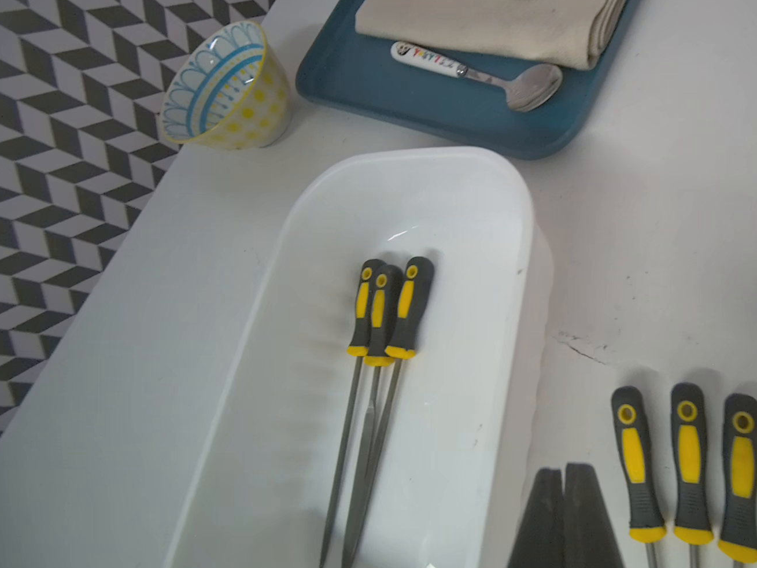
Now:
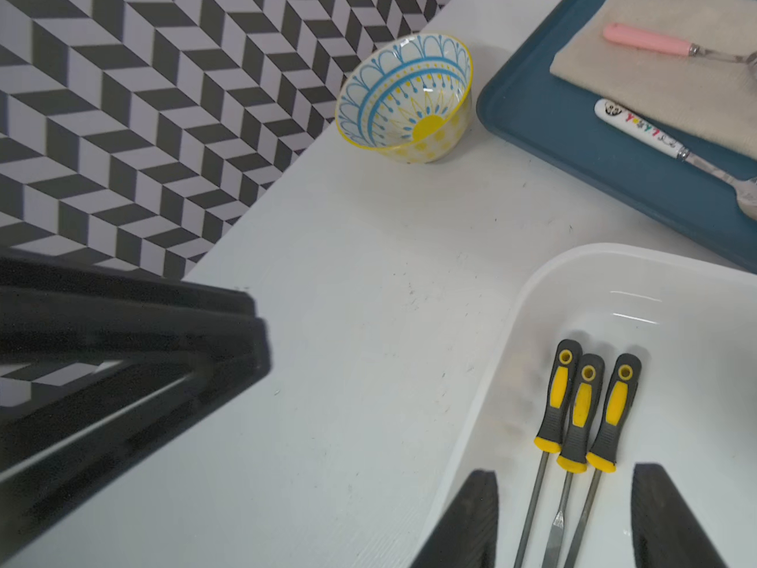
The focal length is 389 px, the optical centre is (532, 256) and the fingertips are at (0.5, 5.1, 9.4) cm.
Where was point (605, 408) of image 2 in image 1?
[398, 306]
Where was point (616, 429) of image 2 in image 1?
[410, 321]
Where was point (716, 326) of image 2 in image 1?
[468, 207]
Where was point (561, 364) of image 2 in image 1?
[364, 280]
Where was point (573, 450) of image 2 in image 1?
[376, 347]
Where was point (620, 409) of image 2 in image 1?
[408, 303]
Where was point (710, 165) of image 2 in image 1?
[485, 74]
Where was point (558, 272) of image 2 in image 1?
[327, 192]
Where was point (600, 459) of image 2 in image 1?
[398, 349]
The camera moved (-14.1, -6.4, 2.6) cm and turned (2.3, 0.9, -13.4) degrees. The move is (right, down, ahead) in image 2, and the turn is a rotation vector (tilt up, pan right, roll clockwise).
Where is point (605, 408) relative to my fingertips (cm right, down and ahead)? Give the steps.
In image 1: (398, 306)
Lens distortion: small
Corrected for the turn = (398, 306) rotated by (-2.3, -0.9, 13.4) degrees = (381, 289)
Shift in x = 381 - 605 = -224 px
Pixels from centre = 381 - 532 = -151 px
Depth = (focal length · move right - pixels from centre · move ahead) / shift = (389 · (-14.1) - (-151) · 2.6) / (-224) = (-5484.9 - (-392.6)) / (-224) = -5092.3 / (-224) = 22.7 cm
Right of the camera ≈ 4.2 cm
Down from the camera ≈ 8.3 cm
Offset = (right, down, depth) - fingertips = (4.2, 8.3, 22.7) - (0.5, 5.1, 9.4) = (3.7, 3.2, 13.3) cm
Between the fingers? no
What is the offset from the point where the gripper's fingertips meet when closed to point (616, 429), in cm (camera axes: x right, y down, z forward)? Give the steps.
In image 1: (410, 321)
Lens distortion: small
Corrected for the turn = (410, 321) rotated by (-2.3, -0.9, 13.4) degrees = (389, 306)
Shift in x = 389 - 616 = -227 px
Pixels from centre = 389 - 532 = -143 px
Depth = (focal length · move right - pixels from centre · move ahead) / shift = (389 · (-14.1) - (-143) · 2.6) / (-227) = (-5484.9 - (-371.8)) / (-227) = -5113.1 / (-227) = 22.5 cm
Right of the camera ≈ 4.8 cm
Down from the camera ≈ 9.3 cm
Offset = (right, down, depth) - fingertips = (4.8, 9.3, 22.5) - (0.5, 5.1, 9.4) = (4.3, 4.2, 13.1) cm
Between the fingers? no
